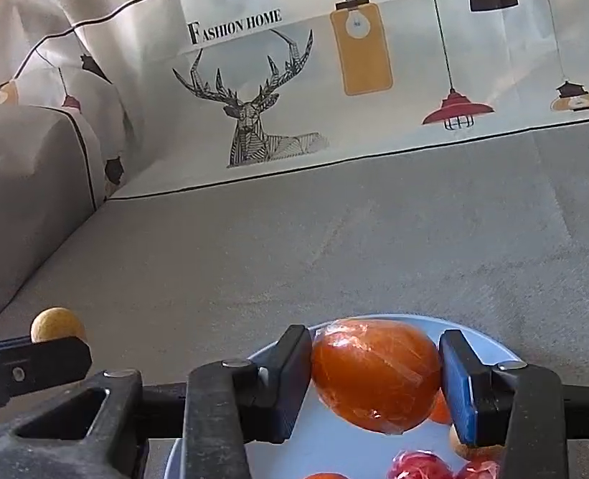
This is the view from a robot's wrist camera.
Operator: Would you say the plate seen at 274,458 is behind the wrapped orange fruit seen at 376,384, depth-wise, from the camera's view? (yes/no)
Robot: Yes
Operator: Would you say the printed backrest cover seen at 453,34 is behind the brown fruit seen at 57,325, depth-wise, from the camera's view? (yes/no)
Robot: Yes
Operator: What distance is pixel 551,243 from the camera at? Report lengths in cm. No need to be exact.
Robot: 36 cm
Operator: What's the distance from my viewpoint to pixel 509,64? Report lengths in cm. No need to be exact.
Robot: 57 cm
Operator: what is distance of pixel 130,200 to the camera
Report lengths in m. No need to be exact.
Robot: 0.64 m
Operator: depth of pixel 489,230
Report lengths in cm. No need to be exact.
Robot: 39 cm
